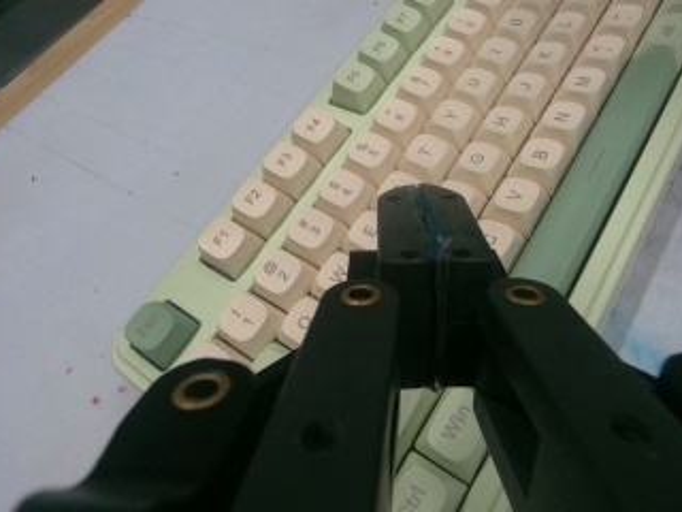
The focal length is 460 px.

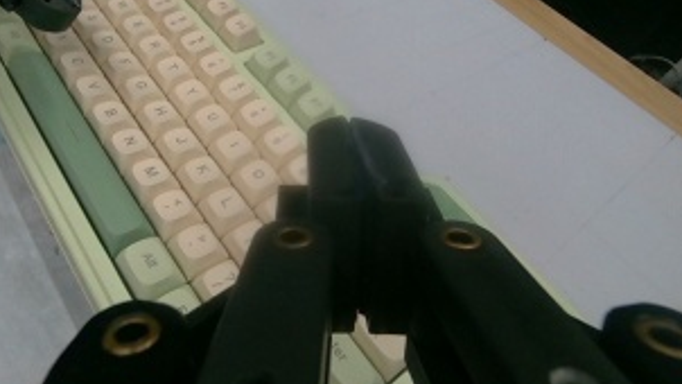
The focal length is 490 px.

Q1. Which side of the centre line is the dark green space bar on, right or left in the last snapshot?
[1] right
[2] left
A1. [2]

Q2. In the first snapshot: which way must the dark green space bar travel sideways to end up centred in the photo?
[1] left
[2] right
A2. [1]

